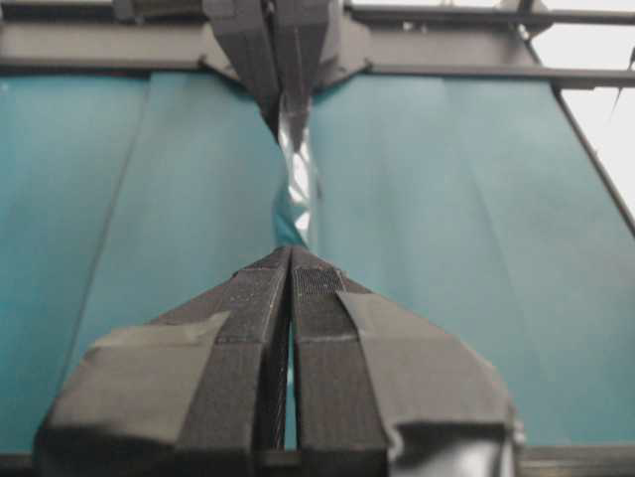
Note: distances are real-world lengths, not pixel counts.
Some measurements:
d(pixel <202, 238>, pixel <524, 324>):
255 mm
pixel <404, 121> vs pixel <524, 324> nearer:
pixel <524, 324>
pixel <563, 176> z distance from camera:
588 mm
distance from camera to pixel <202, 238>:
511 mm
